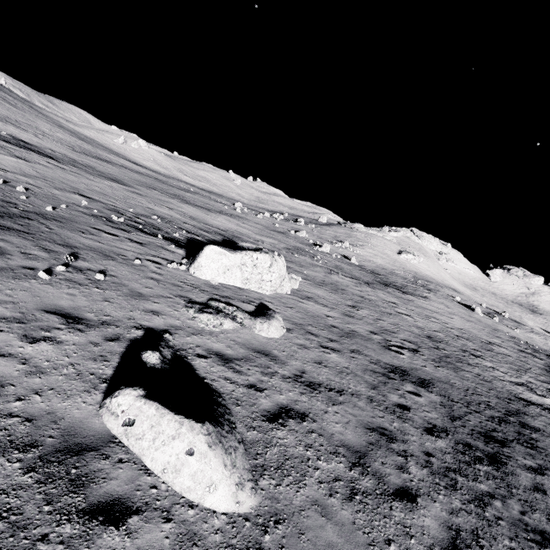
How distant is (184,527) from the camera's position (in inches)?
155

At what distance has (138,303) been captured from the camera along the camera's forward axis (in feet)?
29.8

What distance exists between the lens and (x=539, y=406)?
15.9 meters

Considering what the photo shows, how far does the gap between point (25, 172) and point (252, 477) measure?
24.1 metres

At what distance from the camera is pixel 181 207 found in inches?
1297

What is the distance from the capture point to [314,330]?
13.5 meters

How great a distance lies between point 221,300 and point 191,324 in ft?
9.71

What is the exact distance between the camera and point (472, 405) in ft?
41.2

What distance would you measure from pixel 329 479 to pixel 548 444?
1252 cm

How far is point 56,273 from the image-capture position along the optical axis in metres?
8.80

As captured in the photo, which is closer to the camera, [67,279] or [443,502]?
[443,502]

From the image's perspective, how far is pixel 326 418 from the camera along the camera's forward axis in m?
7.48

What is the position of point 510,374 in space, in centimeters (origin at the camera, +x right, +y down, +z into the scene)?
(1683, 711, 1969)

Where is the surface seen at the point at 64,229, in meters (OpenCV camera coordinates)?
(-9.55, -2.08, 12.45)

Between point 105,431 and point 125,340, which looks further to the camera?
point 125,340

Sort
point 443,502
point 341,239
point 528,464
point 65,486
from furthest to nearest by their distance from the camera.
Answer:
point 341,239
point 528,464
point 443,502
point 65,486

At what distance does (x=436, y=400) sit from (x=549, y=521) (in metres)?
4.50

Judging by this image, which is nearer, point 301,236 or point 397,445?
point 397,445

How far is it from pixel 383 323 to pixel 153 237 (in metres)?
16.9

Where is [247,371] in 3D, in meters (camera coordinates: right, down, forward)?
(-0.79, 2.83, 8.05)

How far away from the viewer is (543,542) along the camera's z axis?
6340mm

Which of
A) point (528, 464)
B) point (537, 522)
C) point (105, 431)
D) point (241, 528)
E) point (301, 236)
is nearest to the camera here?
point (241, 528)

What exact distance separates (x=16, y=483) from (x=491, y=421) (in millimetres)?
15325
